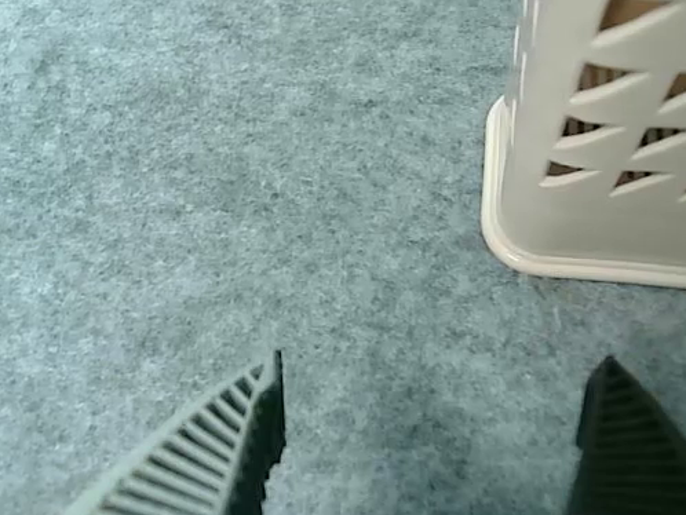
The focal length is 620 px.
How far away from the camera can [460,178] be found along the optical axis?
0.196 meters

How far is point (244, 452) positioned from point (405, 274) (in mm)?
97

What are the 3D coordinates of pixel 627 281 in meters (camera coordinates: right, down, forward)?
(0.078, 0.007, 0.170)

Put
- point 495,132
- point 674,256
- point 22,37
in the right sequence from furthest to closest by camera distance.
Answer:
point 22,37, point 495,132, point 674,256

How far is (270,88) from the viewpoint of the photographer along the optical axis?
8.65 inches

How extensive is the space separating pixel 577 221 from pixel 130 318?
0.129 meters

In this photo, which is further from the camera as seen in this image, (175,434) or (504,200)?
(504,200)

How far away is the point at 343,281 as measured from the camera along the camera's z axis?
184 mm

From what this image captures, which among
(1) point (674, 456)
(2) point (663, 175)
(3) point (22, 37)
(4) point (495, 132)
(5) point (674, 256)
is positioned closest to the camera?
(1) point (674, 456)

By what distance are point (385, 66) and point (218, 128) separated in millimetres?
62

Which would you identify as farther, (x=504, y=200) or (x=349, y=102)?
(x=349, y=102)

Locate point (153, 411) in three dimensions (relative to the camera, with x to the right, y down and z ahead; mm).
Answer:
(-52, 42, 173)

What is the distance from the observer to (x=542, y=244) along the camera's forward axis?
0.553 feet

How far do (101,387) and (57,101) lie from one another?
11.1 cm

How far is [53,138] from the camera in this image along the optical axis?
220mm

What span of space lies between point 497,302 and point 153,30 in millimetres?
164

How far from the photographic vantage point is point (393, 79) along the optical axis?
0.708ft

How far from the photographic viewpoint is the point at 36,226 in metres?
0.204

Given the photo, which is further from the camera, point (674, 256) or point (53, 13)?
point (53, 13)

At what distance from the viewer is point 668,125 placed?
11.8cm

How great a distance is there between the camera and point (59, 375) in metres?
0.180

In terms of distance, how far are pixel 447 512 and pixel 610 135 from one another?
9.6 centimetres

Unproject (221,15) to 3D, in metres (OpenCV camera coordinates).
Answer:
(-0.046, -0.092, 0.238)
